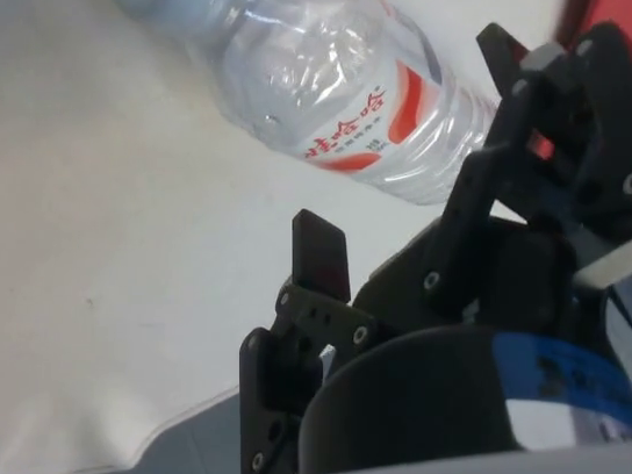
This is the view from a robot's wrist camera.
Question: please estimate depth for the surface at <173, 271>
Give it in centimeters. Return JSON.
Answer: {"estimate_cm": 41.5}

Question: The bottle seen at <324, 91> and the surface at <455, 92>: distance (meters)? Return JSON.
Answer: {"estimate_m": 0.077}

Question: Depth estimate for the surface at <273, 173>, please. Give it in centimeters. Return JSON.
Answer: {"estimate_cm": 37.2}

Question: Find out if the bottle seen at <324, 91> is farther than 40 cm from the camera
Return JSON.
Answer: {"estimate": false}

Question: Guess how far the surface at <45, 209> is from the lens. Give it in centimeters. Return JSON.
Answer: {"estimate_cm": 30.8}

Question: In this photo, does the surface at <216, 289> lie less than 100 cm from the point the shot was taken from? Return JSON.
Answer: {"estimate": true}

